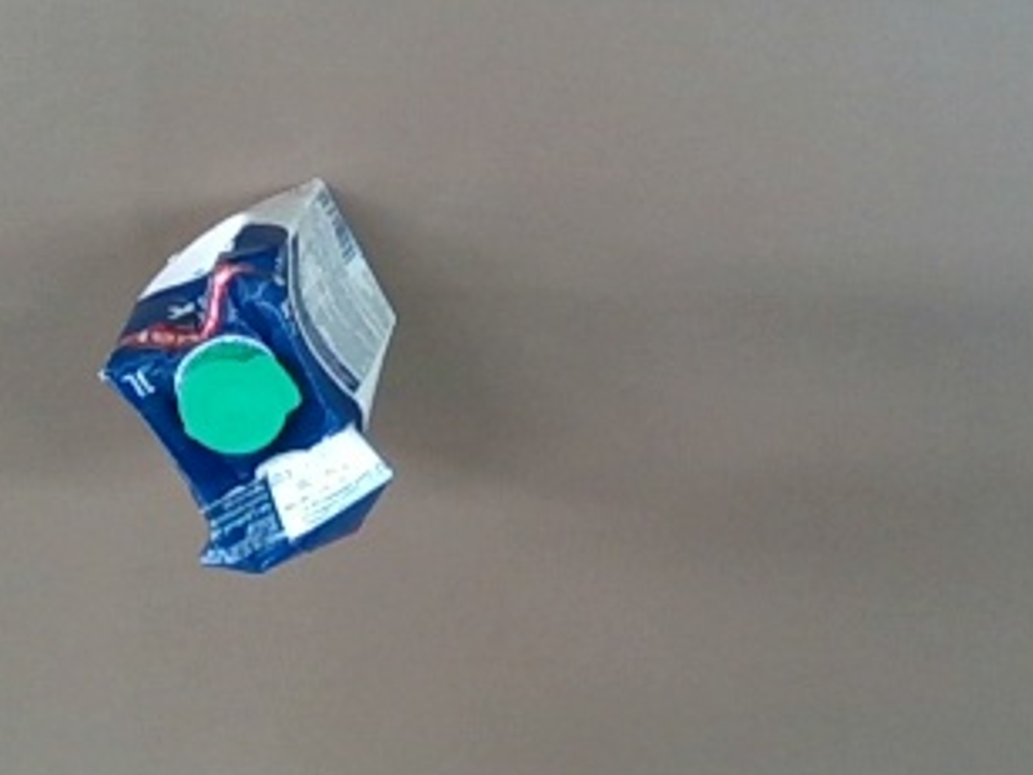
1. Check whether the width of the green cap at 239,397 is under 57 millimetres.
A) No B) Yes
B
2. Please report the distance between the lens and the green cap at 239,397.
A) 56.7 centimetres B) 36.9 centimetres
B
